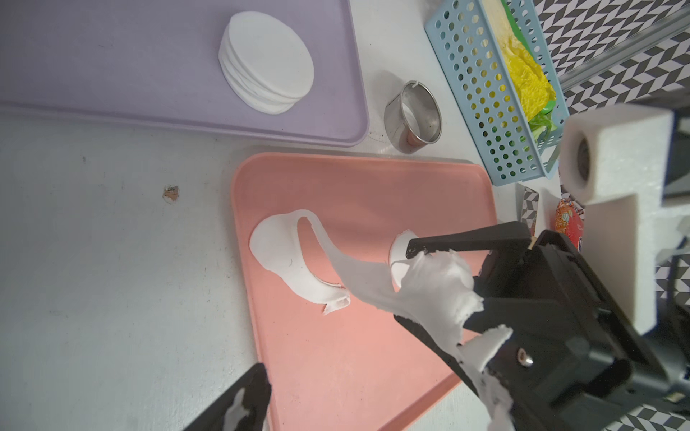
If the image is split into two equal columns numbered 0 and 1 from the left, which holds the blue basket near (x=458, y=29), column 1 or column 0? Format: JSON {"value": "column 1"}
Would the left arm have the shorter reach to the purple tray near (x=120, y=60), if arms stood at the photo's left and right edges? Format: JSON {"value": "yes"}
